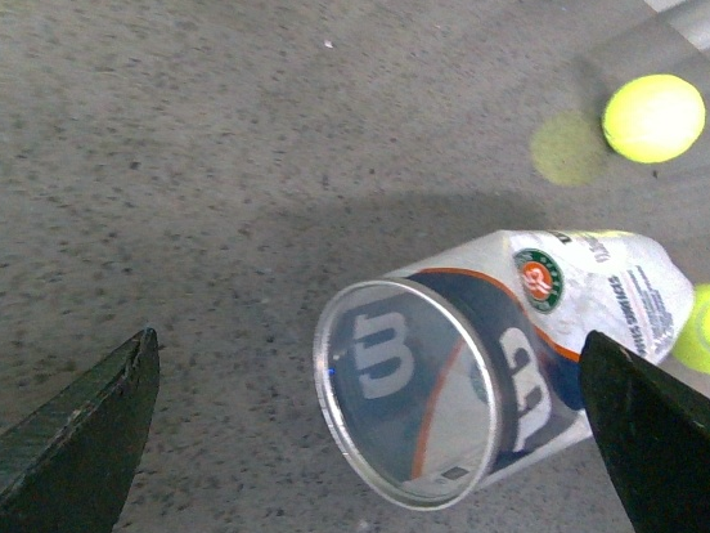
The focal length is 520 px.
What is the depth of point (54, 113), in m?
0.16
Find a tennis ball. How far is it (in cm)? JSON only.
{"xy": [656, 113], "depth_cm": 38.0}
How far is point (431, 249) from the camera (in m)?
0.26
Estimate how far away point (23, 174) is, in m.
0.15
